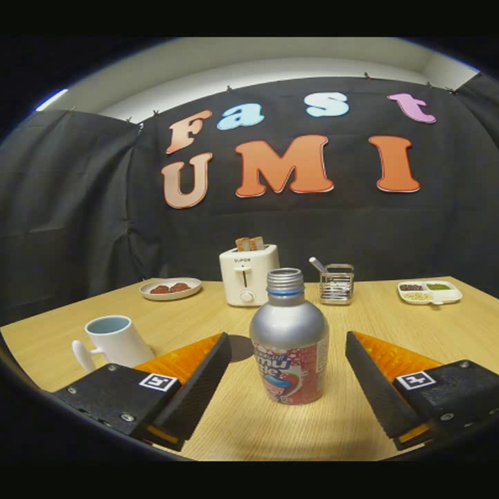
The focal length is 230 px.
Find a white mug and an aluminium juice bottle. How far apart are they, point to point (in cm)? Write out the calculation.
White mug: pixel (114, 339), depth ~ 19.8 cm
Aluminium juice bottle: pixel (288, 339), depth ~ 17.5 cm
Gap across the image ~ 20.9 cm
Depth gap = 19.8 - 17.5 = 2.3 cm
Distance = sqrt(gap across the image**2 + depth gap**2) = sqrt(20.9**2 + 2.3**2) = 21.0 cm
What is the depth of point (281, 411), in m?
0.20
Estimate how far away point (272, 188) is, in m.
0.86
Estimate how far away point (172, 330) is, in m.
0.39
